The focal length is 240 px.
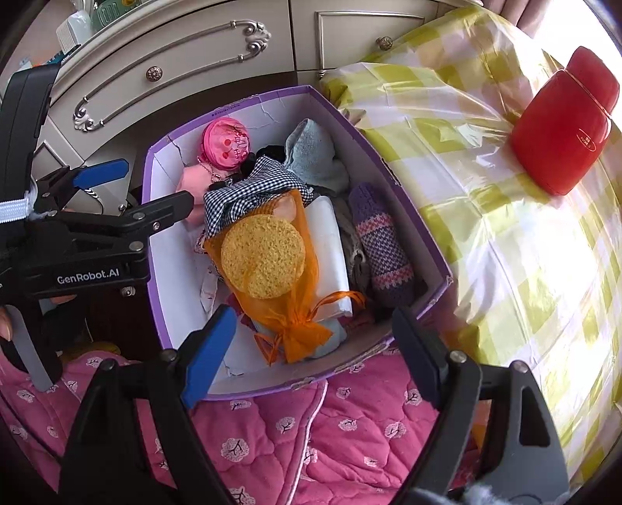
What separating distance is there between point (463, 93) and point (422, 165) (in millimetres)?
201

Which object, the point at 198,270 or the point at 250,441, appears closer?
the point at 250,441

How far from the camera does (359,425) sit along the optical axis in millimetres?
153

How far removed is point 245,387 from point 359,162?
0.829 feet

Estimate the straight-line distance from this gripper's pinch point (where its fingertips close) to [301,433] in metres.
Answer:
0.101

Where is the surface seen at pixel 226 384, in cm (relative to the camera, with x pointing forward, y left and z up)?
(18.7, 8.5, -13.7)

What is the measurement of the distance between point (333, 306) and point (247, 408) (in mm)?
112

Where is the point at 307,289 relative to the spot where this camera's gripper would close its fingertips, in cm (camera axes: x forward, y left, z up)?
(7.1, 0.7, -0.4)

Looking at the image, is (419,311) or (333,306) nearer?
(419,311)

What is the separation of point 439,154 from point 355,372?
0.805 feet

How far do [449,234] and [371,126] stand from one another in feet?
0.485

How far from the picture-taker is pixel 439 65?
26.8 centimetres

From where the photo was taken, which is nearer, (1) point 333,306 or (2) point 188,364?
(2) point 188,364

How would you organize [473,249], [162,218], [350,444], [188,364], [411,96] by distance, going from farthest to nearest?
[411,96] > [473,249] > [350,444] > [162,218] > [188,364]

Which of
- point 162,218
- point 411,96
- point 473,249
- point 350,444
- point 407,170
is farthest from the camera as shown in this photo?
point 411,96

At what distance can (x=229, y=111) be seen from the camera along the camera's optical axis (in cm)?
27.7

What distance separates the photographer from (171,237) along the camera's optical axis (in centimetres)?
26.2

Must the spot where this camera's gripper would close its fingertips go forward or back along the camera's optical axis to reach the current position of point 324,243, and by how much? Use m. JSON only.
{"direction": "forward", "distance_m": 0.090}

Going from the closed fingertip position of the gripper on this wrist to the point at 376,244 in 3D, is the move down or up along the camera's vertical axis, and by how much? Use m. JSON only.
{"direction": "up", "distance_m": 0.034}

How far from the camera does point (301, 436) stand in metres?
0.128

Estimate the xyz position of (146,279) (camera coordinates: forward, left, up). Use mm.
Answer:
(89, 77, -18)

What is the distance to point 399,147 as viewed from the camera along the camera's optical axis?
0.750 feet

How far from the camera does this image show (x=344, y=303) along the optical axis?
189mm

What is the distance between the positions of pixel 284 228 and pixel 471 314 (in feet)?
0.592

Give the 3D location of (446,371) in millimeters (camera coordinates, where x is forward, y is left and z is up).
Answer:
(64, -46, -45)

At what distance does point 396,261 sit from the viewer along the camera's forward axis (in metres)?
0.213

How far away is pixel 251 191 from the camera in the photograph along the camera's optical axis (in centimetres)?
23.0
